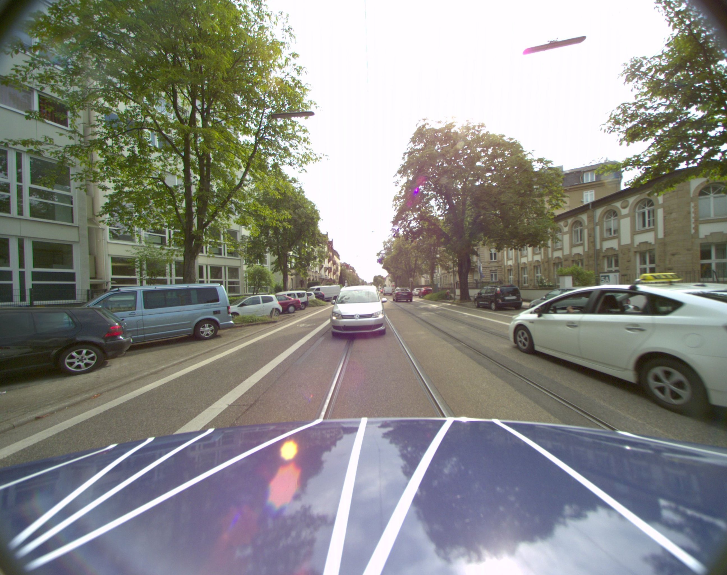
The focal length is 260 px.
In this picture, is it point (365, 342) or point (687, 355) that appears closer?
point (687, 355)

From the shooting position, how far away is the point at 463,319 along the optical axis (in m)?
12.4

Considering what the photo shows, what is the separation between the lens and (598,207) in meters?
20.8

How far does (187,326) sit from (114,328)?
97.4 inches

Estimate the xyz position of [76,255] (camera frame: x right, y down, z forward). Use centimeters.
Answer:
(-1399, -169, 1240)

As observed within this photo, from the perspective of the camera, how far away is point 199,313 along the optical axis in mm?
8643

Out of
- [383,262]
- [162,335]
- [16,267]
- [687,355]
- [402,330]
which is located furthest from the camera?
[383,262]

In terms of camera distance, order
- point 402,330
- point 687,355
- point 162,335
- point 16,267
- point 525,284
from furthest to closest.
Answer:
point 525,284, point 16,267, point 402,330, point 162,335, point 687,355

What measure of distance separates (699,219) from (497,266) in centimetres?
2894

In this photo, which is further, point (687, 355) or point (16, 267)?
point (16, 267)

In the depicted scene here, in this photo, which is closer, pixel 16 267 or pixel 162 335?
pixel 162 335

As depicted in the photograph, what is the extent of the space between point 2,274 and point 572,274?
2933 cm

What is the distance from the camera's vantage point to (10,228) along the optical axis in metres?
10.7

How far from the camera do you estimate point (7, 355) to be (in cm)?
471

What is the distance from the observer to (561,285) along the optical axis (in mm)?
16831

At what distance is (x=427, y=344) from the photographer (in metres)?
7.34

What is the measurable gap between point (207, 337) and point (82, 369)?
137 inches

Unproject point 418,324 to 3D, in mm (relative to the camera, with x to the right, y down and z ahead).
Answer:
(2378, 1513, 11407)

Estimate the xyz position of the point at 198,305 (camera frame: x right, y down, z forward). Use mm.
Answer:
(-5610, 508, 8633)

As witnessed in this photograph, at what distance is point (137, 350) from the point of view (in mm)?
8175

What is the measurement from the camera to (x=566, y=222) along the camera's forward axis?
24095mm

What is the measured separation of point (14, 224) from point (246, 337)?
11343mm

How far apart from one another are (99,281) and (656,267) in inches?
1381
